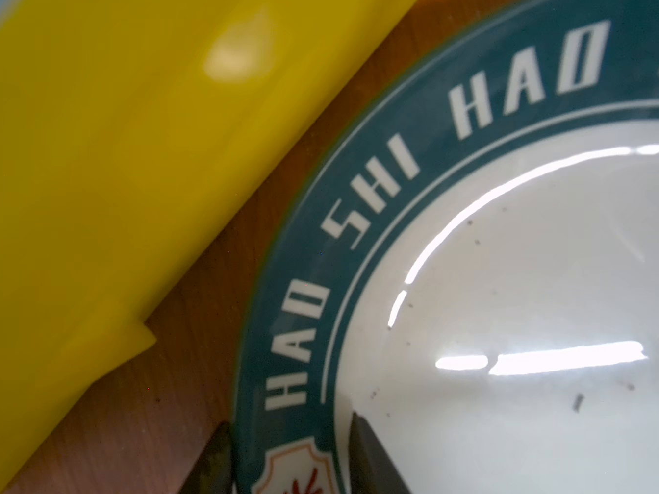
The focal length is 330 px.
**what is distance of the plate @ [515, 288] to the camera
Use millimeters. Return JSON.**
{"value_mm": 95}

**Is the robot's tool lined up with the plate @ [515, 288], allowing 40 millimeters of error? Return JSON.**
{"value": false}

